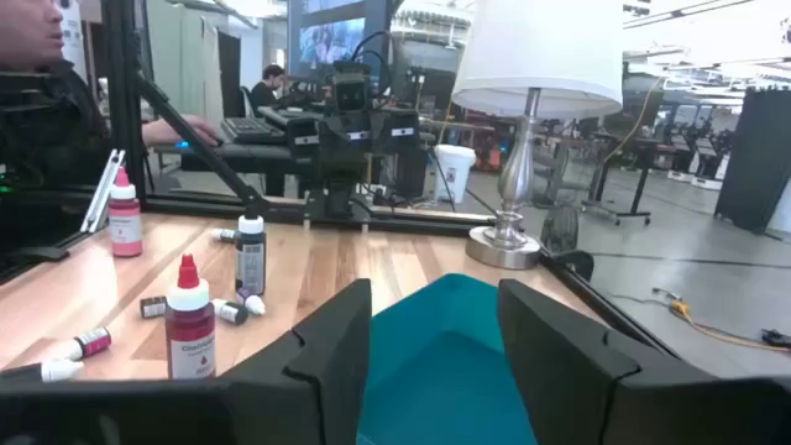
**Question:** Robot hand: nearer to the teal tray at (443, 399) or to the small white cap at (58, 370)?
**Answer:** If you compare the teal tray and the small white cap at (58, 370), the one nearest the gripper jaws is the teal tray.

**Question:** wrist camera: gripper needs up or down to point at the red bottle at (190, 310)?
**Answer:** Aiming the end effector at the red bottle at (190, 310) requires, in the camera image, a move down.

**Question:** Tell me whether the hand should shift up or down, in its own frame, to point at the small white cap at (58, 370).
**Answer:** To aim directly at the small white cap at (58, 370), the end effector must shift, in its own frame, down.

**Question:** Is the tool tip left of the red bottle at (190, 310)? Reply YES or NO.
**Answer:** NO

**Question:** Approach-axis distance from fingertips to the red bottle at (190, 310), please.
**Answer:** Along where the gripper points, the separation between its tips and the red bottle at (190, 310) is 15.5 centimetres.

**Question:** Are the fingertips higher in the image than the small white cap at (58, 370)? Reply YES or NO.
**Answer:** YES.

